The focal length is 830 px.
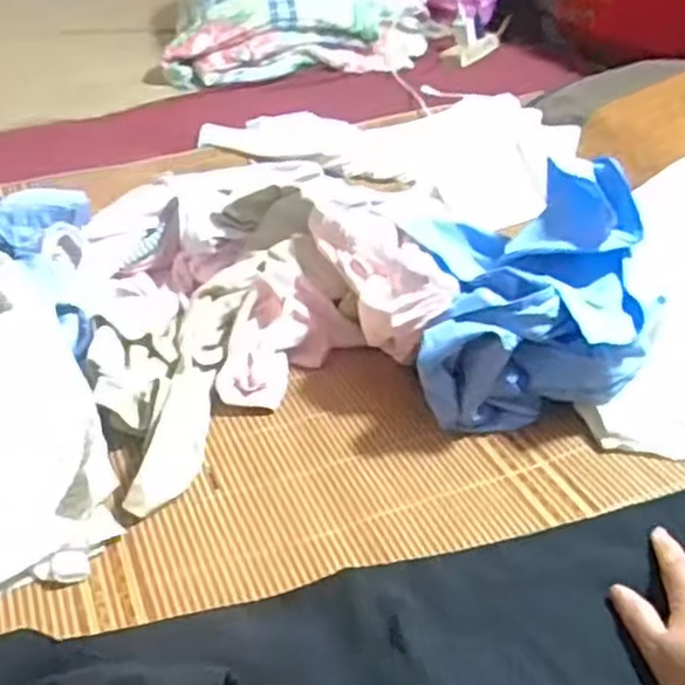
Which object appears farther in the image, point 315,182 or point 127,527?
point 315,182

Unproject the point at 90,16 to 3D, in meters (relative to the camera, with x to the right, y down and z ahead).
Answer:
(-0.618, -0.797, 2.045)

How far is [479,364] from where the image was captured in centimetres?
72.8

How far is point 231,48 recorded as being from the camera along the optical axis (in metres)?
1.52

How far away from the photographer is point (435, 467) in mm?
728

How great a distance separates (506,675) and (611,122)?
891 mm

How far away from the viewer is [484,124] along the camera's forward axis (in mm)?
1304

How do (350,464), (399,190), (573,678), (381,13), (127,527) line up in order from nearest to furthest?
1. (573,678)
2. (127,527)
3. (350,464)
4. (399,190)
5. (381,13)

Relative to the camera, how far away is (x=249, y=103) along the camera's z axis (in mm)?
1458

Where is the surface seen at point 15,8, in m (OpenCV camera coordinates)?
(-0.812, -0.827, 2.067)

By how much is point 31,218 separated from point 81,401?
310mm

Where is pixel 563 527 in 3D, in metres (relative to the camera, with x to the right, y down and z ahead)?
(0.173, 0.145, 0.649)

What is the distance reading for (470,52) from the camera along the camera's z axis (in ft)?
5.41

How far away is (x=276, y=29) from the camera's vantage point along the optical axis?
1.51 meters

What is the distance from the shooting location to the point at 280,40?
1525 mm

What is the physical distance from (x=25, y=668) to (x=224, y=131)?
0.97m

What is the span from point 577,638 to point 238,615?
23.0 cm

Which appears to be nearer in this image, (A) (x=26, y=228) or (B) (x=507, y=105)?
(A) (x=26, y=228)

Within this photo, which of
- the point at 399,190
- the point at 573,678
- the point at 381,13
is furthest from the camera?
the point at 381,13

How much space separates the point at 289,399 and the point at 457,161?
0.59 meters

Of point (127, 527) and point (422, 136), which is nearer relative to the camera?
point (127, 527)

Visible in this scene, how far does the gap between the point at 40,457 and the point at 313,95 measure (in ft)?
3.32

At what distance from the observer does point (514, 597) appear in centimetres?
58.2
